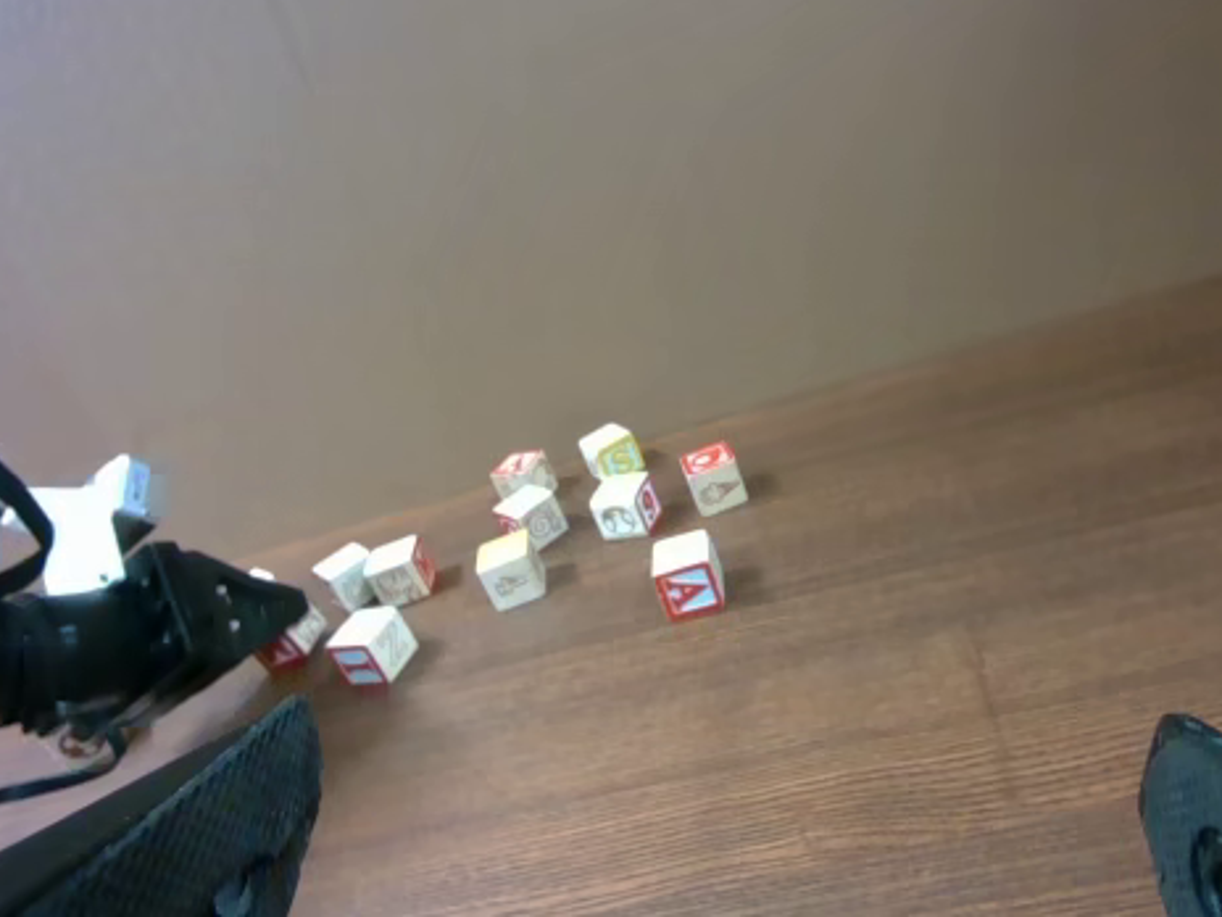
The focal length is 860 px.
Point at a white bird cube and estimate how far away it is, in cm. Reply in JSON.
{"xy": [509, 559], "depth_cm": 47.7}
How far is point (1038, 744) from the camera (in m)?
0.302
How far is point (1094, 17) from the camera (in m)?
0.525
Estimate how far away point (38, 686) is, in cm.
35.3
